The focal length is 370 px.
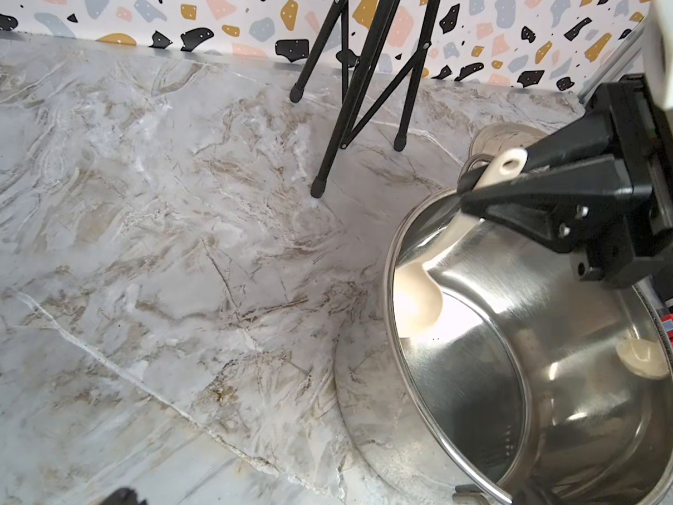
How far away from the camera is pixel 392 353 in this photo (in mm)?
245

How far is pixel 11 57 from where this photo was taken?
1.572ft

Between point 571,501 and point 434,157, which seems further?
point 434,157

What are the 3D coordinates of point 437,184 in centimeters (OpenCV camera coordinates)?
(15.4, -9.4, 58.6)

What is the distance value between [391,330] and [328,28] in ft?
1.255

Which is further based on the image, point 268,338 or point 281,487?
point 268,338

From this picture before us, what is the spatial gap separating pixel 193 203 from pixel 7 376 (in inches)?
9.33

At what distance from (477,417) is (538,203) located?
28.9cm

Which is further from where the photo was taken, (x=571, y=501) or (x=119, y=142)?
(x=119, y=142)

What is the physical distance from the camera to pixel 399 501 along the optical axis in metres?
0.350

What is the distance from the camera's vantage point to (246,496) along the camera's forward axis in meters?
0.318

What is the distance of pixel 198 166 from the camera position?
1.565 feet

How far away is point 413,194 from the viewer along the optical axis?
56.1 centimetres

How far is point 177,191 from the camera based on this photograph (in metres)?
0.453

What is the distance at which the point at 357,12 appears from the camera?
0.624 meters

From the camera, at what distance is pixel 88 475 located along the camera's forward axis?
0.295 m

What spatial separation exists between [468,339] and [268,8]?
0.522 m

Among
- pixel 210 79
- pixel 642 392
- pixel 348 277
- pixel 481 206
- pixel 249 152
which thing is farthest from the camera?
pixel 210 79

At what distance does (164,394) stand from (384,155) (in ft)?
1.397

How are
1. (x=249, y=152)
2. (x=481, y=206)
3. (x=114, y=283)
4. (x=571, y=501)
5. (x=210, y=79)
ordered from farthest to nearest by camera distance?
(x=210, y=79) → (x=249, y=152) → (x=114, y=283) → (x=571, y=501) → (x=481, y=206)

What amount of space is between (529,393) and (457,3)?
1.882 ft

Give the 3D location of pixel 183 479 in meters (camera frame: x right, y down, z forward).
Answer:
(-0.135, 0.189, 0.312)

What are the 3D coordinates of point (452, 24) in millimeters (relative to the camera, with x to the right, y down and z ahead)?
(197, -357, 679)
